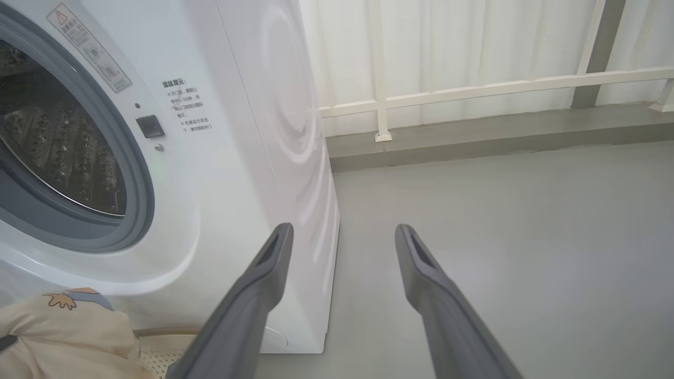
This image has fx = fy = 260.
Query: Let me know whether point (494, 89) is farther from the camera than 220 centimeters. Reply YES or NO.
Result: NO
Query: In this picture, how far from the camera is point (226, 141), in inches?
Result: about 9.8 inches
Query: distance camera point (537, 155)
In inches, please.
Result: about 38.3 inches
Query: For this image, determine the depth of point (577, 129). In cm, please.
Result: about 95.0 centimeters
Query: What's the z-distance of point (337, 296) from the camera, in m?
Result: about 0.614 meters
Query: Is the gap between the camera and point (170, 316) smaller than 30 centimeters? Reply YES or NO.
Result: NO
